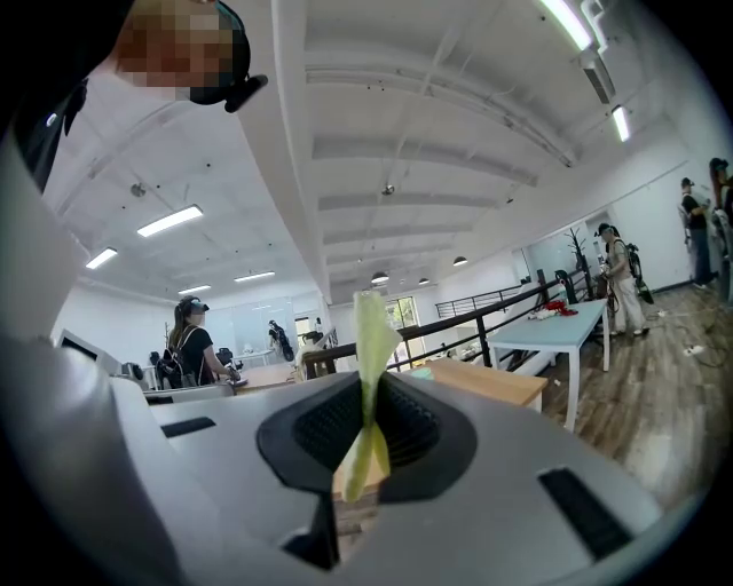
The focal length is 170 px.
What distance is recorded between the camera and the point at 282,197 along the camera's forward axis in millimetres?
1134

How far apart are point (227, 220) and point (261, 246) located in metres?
1.525

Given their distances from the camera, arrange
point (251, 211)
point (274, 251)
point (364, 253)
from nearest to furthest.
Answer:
point (251, 211)
point (274, 251)
point (364, 253)

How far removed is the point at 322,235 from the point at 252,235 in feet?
6.293

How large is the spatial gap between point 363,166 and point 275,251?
368.1 cm

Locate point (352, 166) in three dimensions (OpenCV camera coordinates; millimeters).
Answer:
(-369, -2177, 2709)

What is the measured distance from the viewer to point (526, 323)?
1.372m

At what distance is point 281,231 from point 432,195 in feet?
13.350

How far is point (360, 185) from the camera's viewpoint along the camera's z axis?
3.268 m

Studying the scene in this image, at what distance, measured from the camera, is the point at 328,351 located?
1.193 meters

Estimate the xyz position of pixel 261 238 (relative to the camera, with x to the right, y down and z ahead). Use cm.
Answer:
(-304.1, -135.0, 415.6)

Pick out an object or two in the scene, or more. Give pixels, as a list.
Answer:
- cloth (372, 339)

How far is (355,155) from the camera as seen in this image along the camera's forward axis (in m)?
2.233

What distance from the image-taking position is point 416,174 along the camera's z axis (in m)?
3.184

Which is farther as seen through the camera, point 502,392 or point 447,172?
point 447,172

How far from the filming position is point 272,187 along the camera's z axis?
3.290 feet

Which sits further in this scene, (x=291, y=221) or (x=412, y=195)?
(x=412, y=195)

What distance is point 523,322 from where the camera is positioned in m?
1.441
